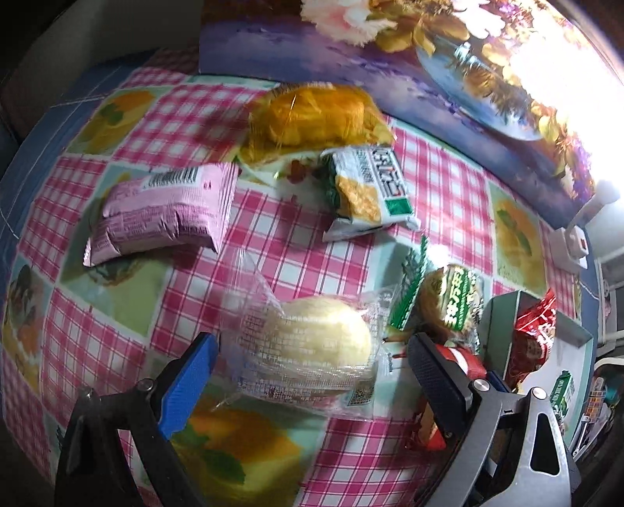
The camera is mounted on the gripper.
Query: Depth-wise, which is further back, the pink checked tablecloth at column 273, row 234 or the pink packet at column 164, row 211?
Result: The pink checked tablecloth sits farther back.
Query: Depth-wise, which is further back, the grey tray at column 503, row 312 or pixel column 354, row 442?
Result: The grey tray at column 503, row 312 sits farther back.
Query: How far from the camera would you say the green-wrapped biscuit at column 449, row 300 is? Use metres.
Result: Looks like 0.134 m.
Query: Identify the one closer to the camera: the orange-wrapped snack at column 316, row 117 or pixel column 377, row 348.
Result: That would be pixel column 377, row 348.
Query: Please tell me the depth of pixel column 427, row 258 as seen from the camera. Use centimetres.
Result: Estimated at 14.8 cm.
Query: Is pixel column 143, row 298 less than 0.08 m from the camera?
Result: No
